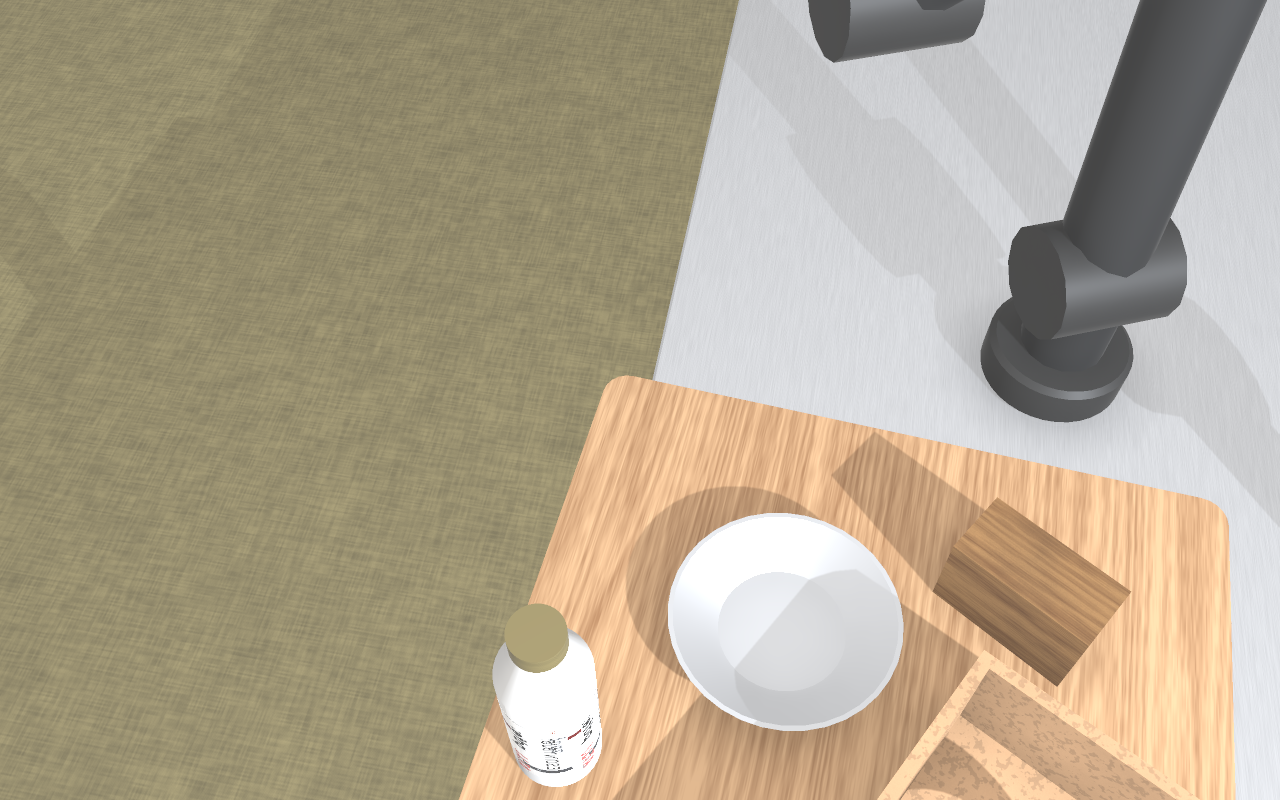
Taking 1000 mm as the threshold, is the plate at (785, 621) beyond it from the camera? No.
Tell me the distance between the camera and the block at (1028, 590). Approximately 663 mm.
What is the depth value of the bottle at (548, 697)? Approximately 563 mm.
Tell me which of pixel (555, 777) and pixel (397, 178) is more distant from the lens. Pixel (397, 178).
